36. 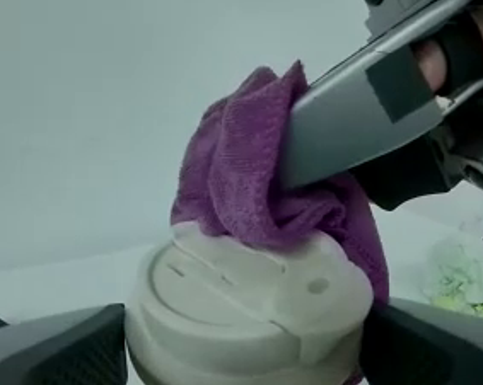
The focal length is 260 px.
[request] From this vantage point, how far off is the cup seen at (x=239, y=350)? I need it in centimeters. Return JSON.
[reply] {"answer_cm": 8}
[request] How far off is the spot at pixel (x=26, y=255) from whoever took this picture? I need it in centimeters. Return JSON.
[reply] {"answer_cm": 40}
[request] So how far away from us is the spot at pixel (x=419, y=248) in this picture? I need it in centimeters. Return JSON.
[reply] {"answer_cm": 50}
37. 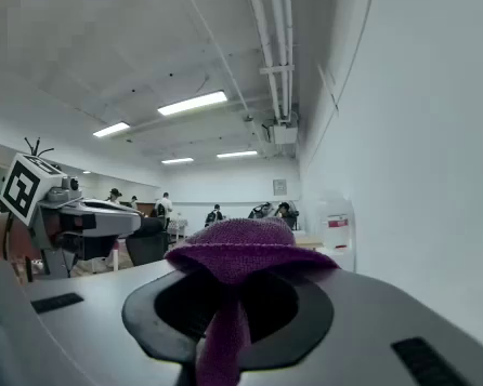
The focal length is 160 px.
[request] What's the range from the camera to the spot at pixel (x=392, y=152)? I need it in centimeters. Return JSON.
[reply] {"answer_cm": 65}
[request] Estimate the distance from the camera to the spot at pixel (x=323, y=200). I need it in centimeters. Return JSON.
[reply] {"answer_cm": 139}
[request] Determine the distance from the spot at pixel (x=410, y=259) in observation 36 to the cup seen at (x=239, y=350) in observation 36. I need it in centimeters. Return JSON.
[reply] {"answer_cm": 53}
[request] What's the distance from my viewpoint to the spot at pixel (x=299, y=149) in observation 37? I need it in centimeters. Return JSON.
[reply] {"answer_cm": 449}
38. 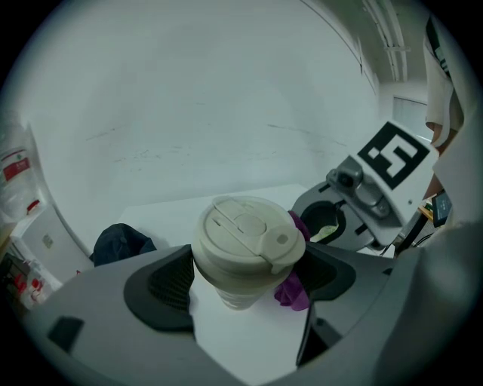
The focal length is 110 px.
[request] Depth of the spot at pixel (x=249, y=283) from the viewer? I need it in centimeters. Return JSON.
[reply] {"answer_cm": 7}
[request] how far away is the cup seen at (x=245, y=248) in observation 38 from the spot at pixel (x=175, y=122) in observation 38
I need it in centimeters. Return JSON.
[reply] {"answer_cm": 46}
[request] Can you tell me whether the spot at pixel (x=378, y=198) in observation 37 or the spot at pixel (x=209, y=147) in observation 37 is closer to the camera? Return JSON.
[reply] {"answer": "spot at pixel (x=378, y=198) in observation 37"}
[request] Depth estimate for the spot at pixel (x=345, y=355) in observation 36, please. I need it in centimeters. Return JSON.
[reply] {"answer_cm": 9}
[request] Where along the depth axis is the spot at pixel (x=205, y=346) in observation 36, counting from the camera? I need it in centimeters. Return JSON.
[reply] {"answer_cm": 8}
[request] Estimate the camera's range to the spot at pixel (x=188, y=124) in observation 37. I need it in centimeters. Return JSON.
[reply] {"answer_cm": 392}
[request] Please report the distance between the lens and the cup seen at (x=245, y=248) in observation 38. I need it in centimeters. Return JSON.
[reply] {"answer_cm": 8}
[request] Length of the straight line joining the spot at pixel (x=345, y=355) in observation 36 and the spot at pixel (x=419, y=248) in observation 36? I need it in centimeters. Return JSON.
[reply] {"answer_cm": 54}
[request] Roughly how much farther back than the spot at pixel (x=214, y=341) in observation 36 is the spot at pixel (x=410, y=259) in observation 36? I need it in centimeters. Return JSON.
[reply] {"answer_cm": 39}
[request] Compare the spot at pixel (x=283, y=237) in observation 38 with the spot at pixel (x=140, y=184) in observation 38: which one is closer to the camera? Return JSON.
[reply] {"answer": "spot at pixel (x=283, y=237) in observation 38"}
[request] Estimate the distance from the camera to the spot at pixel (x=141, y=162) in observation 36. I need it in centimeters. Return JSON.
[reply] {"answer_cm": 46}
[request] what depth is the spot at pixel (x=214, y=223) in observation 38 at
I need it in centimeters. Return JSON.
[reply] {"answer_cm": 9}
